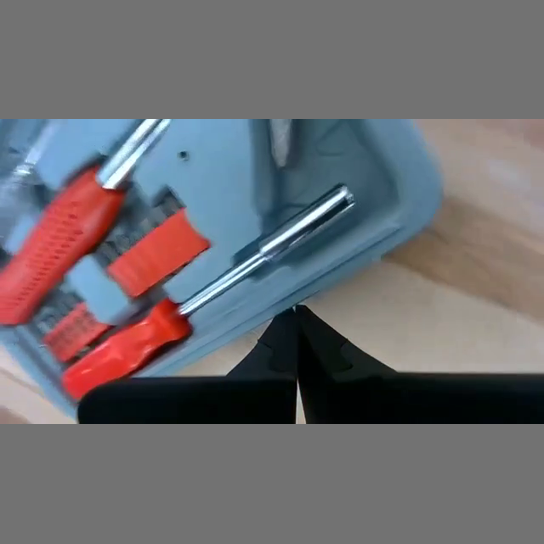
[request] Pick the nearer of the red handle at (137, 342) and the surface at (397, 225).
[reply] The surface at (397, 225).
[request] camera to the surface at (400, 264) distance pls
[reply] 10.5 centimetres.
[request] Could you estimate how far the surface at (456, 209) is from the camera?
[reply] 9.2 centimetres.
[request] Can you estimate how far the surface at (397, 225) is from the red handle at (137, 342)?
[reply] 11.7 centimetres.
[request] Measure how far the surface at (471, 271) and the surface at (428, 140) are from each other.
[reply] 4.9 centimetres.
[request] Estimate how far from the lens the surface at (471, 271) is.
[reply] 9.8 centimetres.
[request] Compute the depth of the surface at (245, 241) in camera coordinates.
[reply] 10.4 centimetres.
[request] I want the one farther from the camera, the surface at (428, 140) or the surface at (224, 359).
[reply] The surface at (224, 359).
